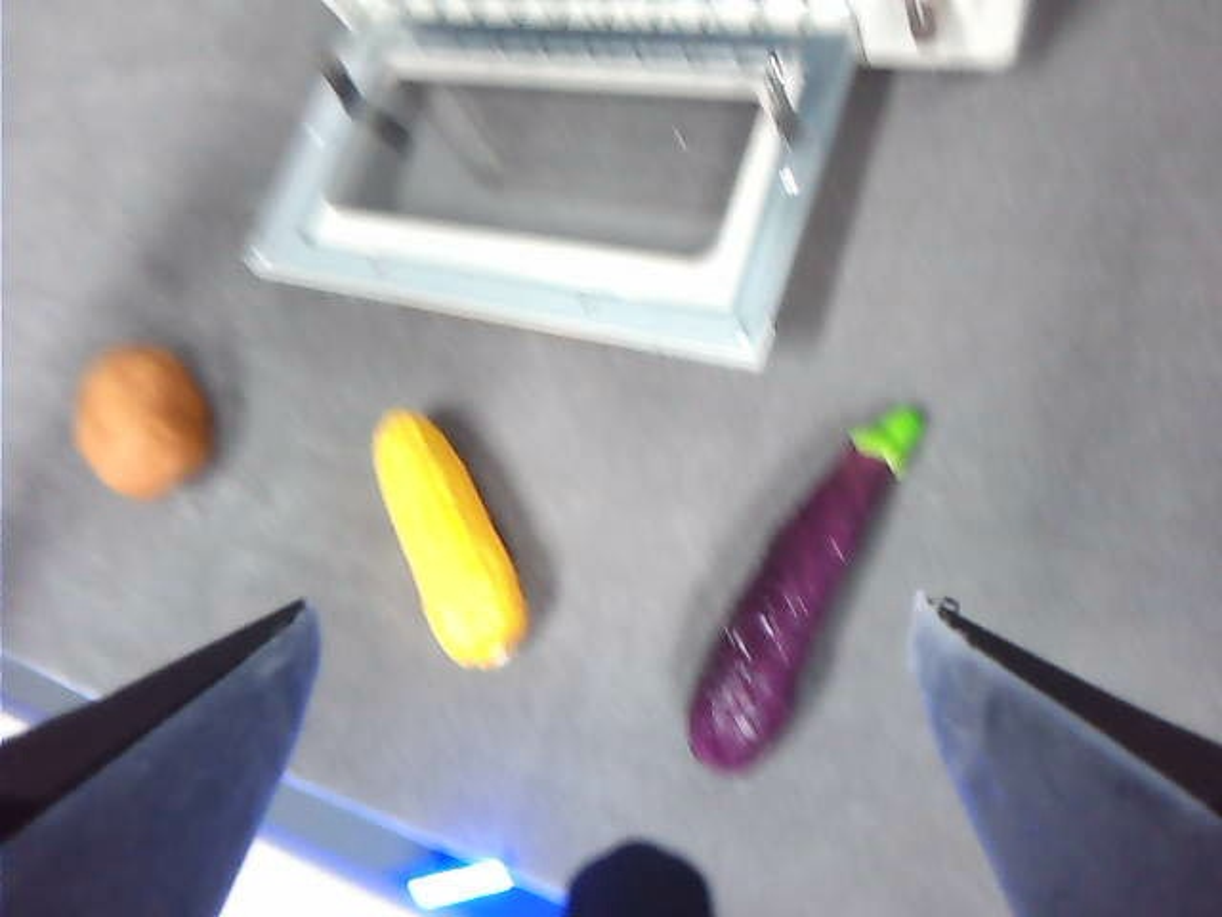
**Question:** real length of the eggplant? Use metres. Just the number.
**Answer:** 0.167

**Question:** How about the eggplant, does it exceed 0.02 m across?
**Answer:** Yes

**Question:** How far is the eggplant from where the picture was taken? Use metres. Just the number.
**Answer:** 0.349

